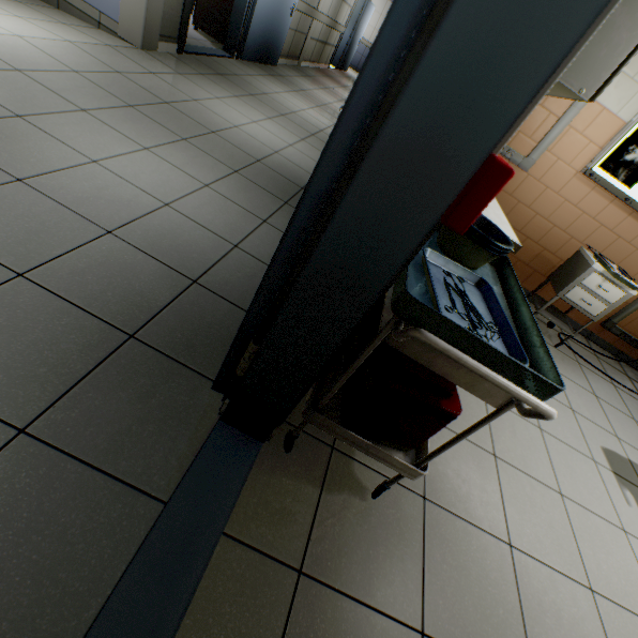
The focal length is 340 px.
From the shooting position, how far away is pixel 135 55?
3.84 metres

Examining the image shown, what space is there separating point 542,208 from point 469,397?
2728mm

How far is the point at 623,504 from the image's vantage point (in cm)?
228

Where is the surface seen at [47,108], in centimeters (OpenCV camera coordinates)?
(-181, -140, 235)

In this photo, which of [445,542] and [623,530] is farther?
[623,530]

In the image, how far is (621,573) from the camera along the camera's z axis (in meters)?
1.83

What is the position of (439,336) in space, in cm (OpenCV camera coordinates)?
(32, 5, 91)

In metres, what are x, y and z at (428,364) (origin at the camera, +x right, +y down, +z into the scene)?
(0.33, 0.14, 1.02)

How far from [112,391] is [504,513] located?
1934mm

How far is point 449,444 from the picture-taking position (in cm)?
117

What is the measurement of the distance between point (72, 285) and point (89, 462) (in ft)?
2.65

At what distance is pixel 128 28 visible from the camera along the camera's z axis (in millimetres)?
3955

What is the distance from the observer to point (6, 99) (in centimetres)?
221

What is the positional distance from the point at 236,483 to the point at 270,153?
3.43 meters

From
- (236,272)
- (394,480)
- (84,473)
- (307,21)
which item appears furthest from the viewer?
(307,21)

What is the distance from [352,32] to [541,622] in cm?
1500

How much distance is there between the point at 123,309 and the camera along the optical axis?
1.54 m

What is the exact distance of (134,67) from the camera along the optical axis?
11.7 feet

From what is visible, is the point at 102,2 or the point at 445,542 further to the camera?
the point at 102,2

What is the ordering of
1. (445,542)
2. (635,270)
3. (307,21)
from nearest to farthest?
(445,542), (635,270), (307,21)

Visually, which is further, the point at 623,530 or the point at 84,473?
the point at 623,530

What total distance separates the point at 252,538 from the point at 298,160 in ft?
12.5

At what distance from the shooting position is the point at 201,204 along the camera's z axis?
2.41 metres
